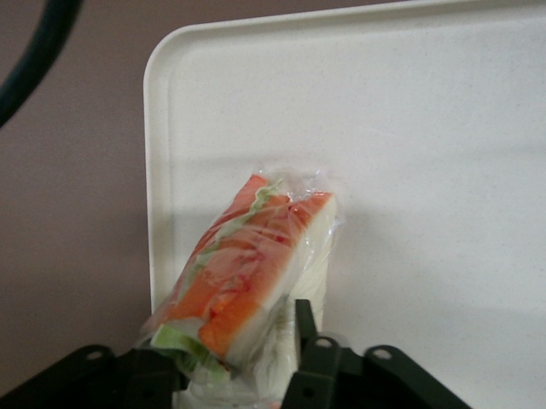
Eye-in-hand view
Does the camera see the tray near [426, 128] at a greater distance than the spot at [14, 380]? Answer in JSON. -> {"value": false}
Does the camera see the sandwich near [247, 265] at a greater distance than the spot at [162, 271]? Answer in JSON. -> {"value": false}
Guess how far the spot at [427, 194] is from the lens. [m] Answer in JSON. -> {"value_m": 0.185}
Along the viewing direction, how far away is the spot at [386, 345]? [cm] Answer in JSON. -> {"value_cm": 11.0}
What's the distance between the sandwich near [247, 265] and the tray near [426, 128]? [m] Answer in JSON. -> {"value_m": 0.126}
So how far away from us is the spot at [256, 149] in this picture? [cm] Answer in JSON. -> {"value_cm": 20.5}
